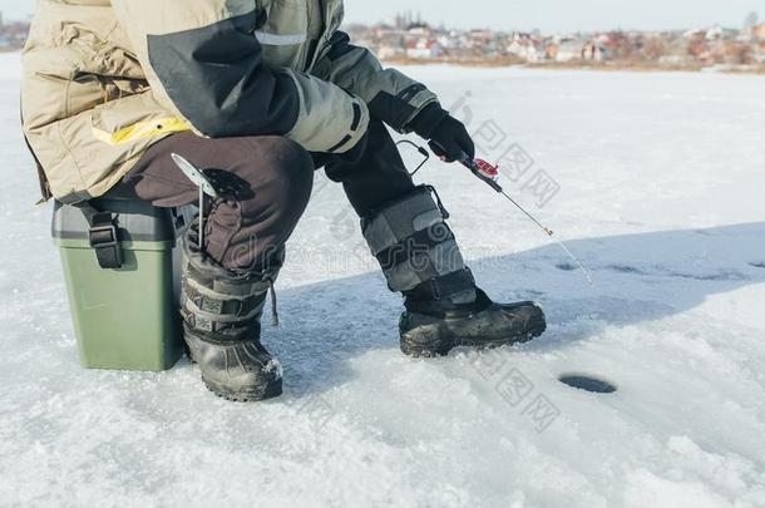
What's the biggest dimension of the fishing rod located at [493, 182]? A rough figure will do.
0.5 metres, roughly.
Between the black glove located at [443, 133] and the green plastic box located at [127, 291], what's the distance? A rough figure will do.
Somewhere around 0.8 metres.
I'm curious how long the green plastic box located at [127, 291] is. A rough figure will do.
Approximately 0.3 metres.
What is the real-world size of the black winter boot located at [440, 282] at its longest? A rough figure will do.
around 0.4 metres
